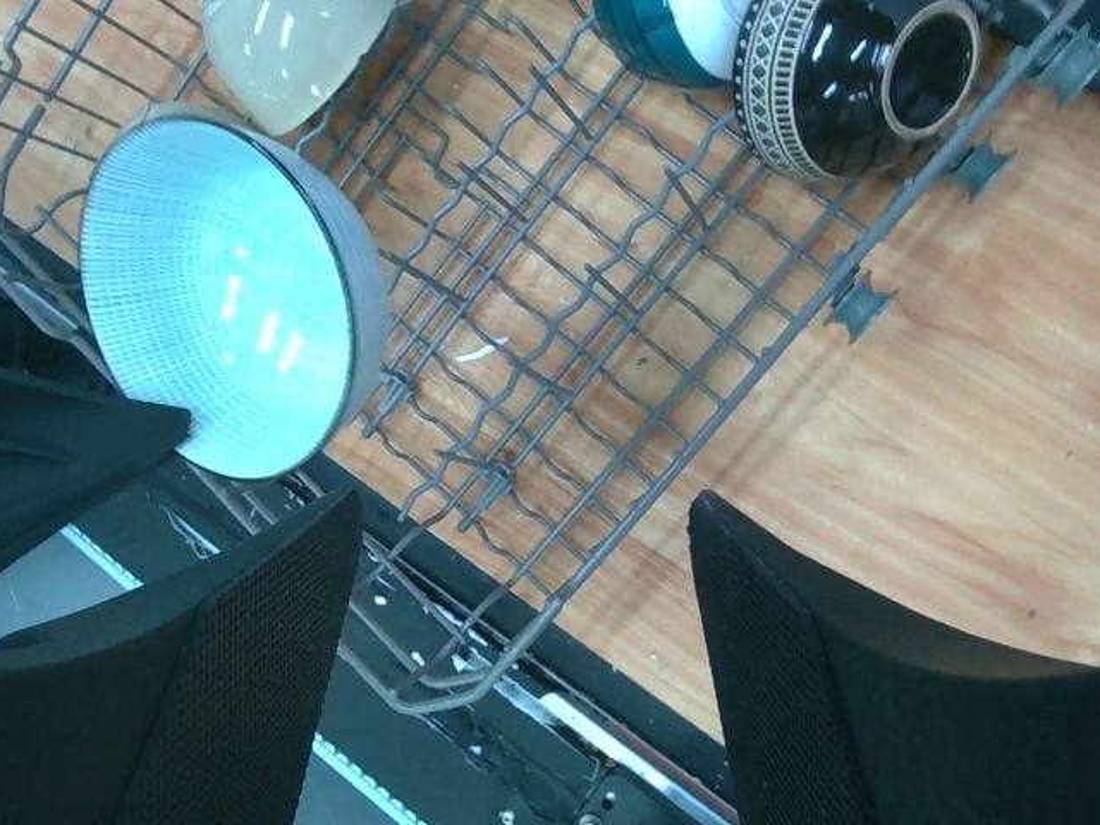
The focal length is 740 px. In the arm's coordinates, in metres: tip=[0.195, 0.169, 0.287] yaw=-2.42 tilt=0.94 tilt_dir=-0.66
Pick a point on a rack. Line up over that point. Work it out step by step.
Rack: pixel (621, 267)
Spot straight below the gripper: (662, 465)
Gap right in the image ≈ -0.023 m
Gap up in the image ≈ 0.112 m
Image right, in the arm's axes = (cos(yaw), sin(yaw)) = (cos(-2.42), sin(-2.42)) = (-0.751, -0.661)
Image up, in the arm's axes = (-sin(yaw), cos(yaw)) = (0.661, -0.751)
Move = gap right × image right + gap up × image up = -0.023 × (-0.751, -0.661) + 0.112 × (0.661, -0.751) = (0.091, -0.069) m
New position = tip + move = (0.195, 0.169) + (0.091, -0.069) = (0.286, 0.100) m
Distance to move = √(0.091² + (-0.069)²) = 0.114 m
Lined up before moving (within 0.02 m)? 0.114 ≥ 0.02, so no
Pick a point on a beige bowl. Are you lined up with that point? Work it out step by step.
Beige bowl: pixel (287, 47)
Spot straight below the gripper: (662, 465)
Gap right in the image ≈ -0.180 m
Gap up in the image ≈ 0.213 m
Image right, in the arm's axes = (cos(yaw), sin(yaw)) = (cos(-2.42), sin(-2.42)) = (-0.751, -0.661)
Image up, in the arm's axes = (-sin(yaw), cos(yaw)) = (0.661, -0.751)
Move = gap right × image right + gap up × image up = -0.180 × (-0.751, -0.661) + 0.213 × (0.661, -0.751) = (0.276, -0.041) m
New position = tip + move = (0.195, 0.169) + (0.276, -0.041) = (0.471, 0.128) m
Distance to move = √(0.276² + (-0.041)²) = 0.279 m
Lined up (within 0.02 m)? 0.279 ≥ 0.02, so no
